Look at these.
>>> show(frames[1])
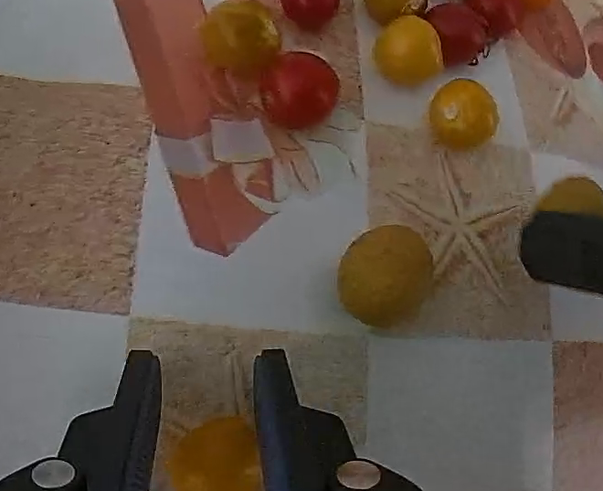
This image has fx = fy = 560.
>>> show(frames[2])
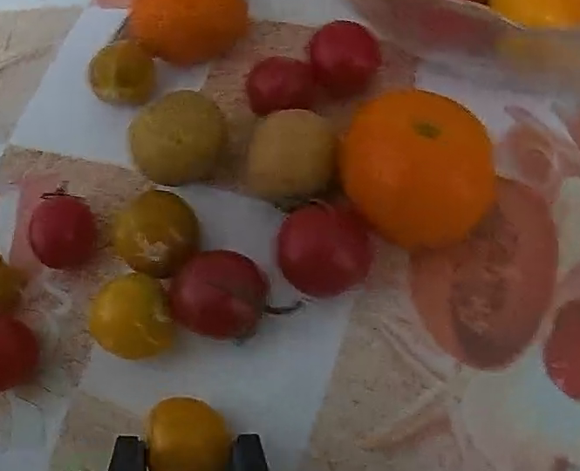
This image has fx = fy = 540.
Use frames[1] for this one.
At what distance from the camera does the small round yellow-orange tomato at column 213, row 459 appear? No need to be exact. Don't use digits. twelve centimetres
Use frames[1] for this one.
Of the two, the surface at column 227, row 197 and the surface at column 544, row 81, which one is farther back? the surface at column 544, row 81
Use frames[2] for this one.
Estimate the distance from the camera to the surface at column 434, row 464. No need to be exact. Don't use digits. twelve centimetres
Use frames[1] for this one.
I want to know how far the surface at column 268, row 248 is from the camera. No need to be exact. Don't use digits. fifteen centimetres
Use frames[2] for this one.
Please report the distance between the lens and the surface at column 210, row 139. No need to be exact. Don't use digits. fourteen centimetres
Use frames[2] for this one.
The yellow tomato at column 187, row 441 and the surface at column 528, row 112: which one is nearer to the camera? the yellow tomato at column 187, row 441
